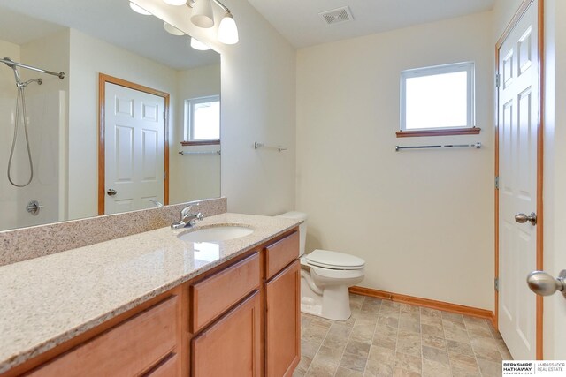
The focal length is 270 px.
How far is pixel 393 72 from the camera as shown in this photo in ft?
7.92

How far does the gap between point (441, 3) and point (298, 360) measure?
261 centimetres

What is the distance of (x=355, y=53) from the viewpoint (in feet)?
8.34

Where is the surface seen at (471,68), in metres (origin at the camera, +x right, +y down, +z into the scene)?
(1.52, -0.97, 2.21)

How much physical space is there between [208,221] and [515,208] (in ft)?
5.86

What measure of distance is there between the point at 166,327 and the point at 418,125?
2.42 m

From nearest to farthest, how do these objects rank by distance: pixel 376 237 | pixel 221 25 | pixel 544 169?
pixel 544 169
pixel 221 25
pixel 376 237

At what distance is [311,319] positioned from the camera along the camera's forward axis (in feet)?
7.11

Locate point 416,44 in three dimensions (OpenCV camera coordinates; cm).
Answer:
(114, -123, 233)

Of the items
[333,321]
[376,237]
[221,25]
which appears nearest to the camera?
[221,25]

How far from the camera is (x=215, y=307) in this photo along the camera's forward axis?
2.92ft

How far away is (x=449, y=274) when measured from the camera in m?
2.29

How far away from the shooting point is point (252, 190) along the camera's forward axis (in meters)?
2.12

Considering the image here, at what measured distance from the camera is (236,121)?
193 cm

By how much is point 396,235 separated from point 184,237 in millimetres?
1896

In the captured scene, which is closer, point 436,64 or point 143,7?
point 143,7

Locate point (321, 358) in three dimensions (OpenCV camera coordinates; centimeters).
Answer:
(24, 106, 170)

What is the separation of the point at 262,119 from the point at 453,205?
1722 mm

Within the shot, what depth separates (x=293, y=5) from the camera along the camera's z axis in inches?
81.0

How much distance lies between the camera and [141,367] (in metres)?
0.64

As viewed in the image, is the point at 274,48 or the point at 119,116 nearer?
the point at 119,116

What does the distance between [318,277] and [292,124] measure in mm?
1484

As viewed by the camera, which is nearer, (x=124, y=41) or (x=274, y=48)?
(x=124, y=41)
